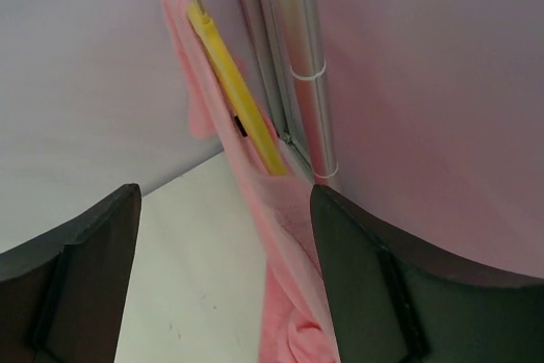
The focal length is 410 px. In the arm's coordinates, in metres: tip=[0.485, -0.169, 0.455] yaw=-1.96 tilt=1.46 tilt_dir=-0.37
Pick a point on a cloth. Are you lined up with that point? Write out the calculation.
Cloth: at (299, 355)
Where the gripper would land if lowered vertically: (309, 343)
Gap right in the image: about -0.015 m
Gap up in the image: about -0.011 m
Image right, in the arm's axes = (cos(yaw), sin(yaw)) = (cos(-1.96), sin(-1.96)) = (-0.379, -0.925)
Image up, in the arm's axes = (-sin(yaw), cos(yaw)) = (0.925, -0.379)
Move = gap right * image right + gap up * image up = -0.015 * (-0.379, -0.925) + (-0.011) * (0.925, -0.379) = (-0.004, 0.018) m
New position = tip + move = (0.485, -0.169) + (-0.004, 0.018) = (0.481, -0.151) m
Distance to move = sqrt((-0.004)^2 + 0.018^2) = 0.018 m
Lined up (within 0.02 m)? 0.018 < 0.02, so yes
